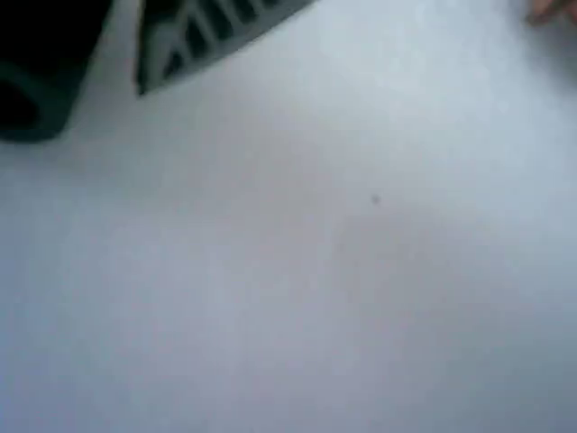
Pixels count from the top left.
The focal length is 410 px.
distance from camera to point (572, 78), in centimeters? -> 11.7
